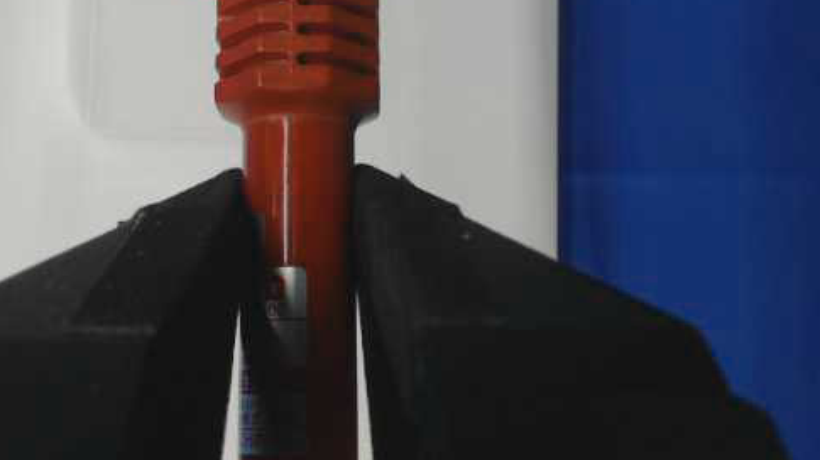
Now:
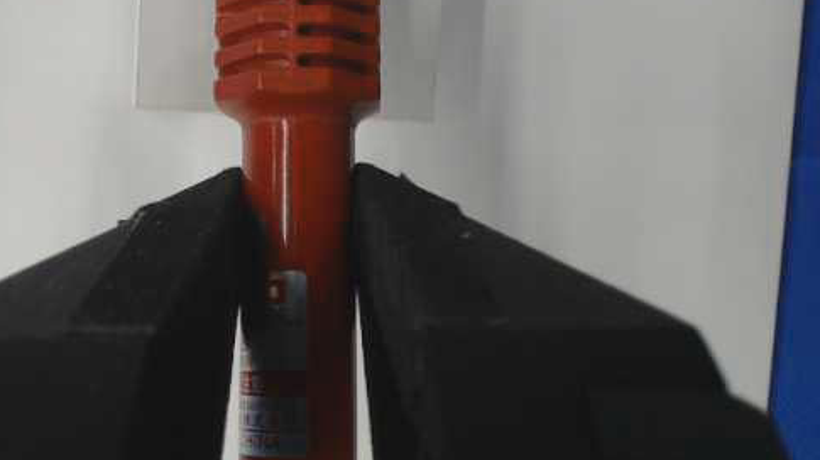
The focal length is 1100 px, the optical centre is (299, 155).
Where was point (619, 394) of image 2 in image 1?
on the gripper
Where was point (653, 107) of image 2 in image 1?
[458, 134]
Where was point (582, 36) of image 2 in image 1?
[404, 85]
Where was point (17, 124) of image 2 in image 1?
[8, 148]
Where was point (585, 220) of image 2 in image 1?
hidden
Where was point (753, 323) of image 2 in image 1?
hidden
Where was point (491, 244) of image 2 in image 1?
on the gripper
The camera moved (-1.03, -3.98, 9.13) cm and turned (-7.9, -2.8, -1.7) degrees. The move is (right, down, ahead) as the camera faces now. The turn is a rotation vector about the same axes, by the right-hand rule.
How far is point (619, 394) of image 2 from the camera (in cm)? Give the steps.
Same point in image 1: it moves with the camera, so can't triangulate
Depth: about 7.6 cm
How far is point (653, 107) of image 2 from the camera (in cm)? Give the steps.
Same point in image 1: (458, 134)
Lens distortion: small
Without the rotation = (458, 134) rotated by (7.9, 2.8, 1.7) degrees = (518, -14)
Parallax in x = 518 - 653 = -135 px
Pixels from centre = 518 - 299 = 219 px
Depth = (focal length * move right - pixels from centre * move ahead) / parallax = (1100 * (-1.03) - 219 * 9.13) / (-135) = (-1133 - 1999.47) / (-135) = -3132.47 / (-135) = 23.2 cm
